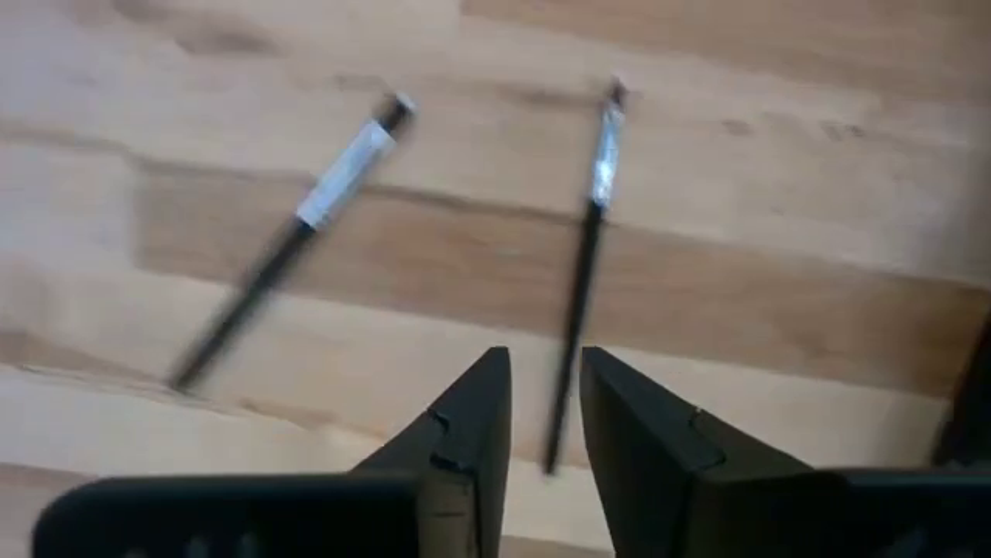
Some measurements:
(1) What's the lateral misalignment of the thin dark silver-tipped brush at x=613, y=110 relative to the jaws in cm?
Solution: right by 2.4 cm
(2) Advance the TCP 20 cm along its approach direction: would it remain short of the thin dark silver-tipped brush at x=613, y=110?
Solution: no
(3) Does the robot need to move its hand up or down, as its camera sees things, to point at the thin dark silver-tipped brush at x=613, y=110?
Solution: up
